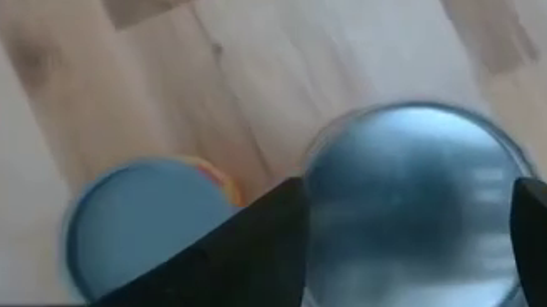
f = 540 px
At what distance from the camera does pixel (125, 105) appear (centimeters)? Digits only. 23.8
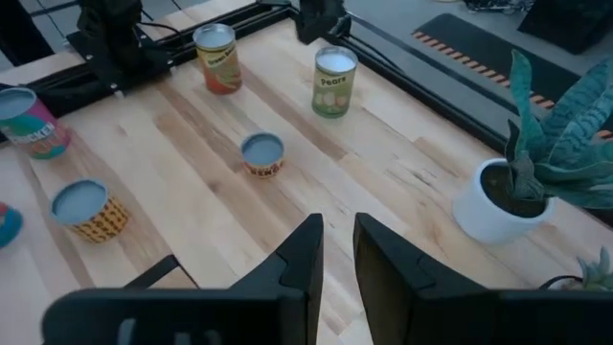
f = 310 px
At what distance from the camera does pixel (149, 147) appear (centimeters)? Digits only. 49.6
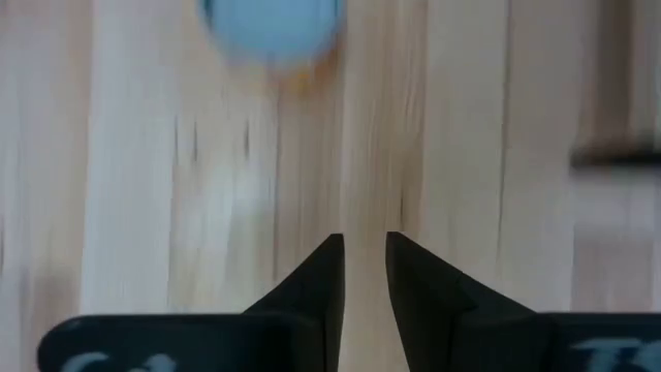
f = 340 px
At what distance from the camera does pixel (156, 17) appear (centimeters)? Digits only. 17.4
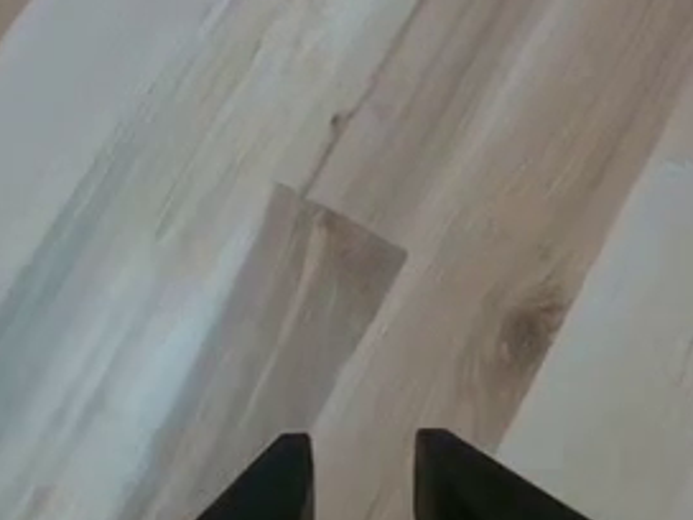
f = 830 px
At what distance from the camera does pixel (197, 57) appear (centimeters)? Digits only. 23.7
